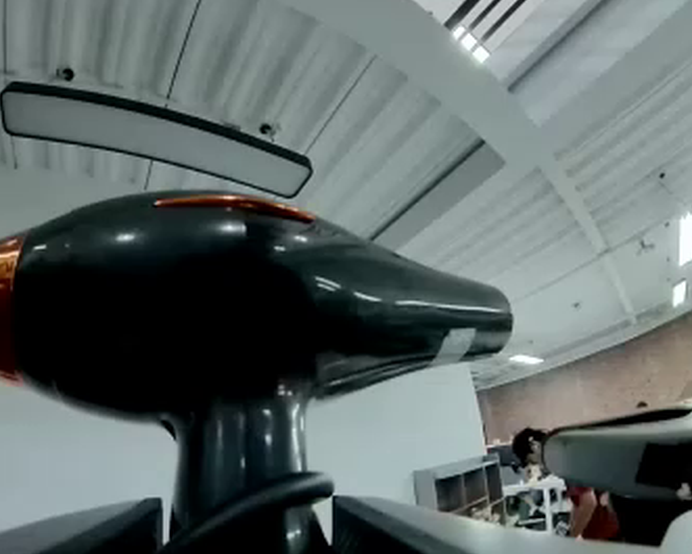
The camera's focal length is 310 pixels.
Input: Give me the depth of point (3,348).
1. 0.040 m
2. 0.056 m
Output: 2
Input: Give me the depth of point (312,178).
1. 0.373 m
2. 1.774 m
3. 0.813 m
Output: 2
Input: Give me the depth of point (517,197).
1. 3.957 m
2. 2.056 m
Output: 2
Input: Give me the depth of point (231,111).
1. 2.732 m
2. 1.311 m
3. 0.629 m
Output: 2
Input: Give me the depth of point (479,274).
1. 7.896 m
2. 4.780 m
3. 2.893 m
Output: 3
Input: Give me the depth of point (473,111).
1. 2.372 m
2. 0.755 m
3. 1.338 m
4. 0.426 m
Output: 3
